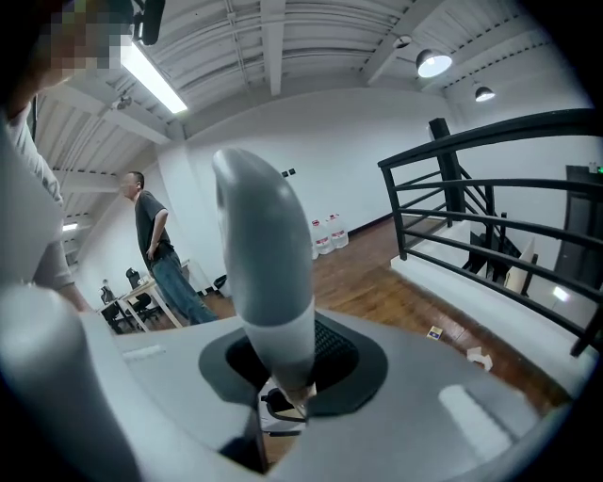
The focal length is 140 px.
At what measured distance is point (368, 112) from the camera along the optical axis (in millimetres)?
1984

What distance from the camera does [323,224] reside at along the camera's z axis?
2.257 m

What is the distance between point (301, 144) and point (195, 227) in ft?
6.948

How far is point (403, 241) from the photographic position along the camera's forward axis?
1.083m

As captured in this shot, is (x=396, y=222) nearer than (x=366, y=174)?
Yes

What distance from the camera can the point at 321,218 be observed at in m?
2.330

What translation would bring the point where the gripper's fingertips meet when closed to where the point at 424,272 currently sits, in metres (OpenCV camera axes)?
(0.992, 0.215, 0.779)

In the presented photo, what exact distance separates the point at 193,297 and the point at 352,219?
2503 millimetres

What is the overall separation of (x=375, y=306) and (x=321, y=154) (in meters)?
2.217

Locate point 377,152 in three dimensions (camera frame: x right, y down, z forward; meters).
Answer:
(1.444, -1.580, 2.181)

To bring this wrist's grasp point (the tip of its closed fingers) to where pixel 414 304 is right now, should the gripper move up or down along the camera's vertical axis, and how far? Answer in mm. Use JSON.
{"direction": "down", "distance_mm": 414}

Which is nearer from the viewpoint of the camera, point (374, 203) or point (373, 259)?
point (373, 259)

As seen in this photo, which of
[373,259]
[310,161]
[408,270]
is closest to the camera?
[408,270]

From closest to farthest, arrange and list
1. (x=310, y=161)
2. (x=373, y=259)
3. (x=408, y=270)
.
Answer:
(x=408, y=270) < (x=373, y=259) < (x=310, y=161)

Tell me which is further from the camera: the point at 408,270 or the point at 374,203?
the point at 374,203

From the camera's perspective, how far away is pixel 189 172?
1737 mm

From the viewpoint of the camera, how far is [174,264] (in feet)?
3.444

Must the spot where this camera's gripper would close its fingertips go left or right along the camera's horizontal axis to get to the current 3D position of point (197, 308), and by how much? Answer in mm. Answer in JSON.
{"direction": "left", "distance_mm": 960}

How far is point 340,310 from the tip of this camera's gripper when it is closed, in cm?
115.1

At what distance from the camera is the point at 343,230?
219.1cm

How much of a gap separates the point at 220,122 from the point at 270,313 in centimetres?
286.0

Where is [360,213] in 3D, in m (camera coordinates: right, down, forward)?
(1.107, -0.449, 2.408)

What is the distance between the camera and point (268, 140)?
197.4 centimetres

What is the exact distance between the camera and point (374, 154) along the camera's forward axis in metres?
2.188

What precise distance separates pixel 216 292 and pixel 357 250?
2.448 metres

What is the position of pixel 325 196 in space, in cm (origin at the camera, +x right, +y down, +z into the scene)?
(44.5, -69.1, 226.4)

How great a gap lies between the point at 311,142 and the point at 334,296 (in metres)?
2.236
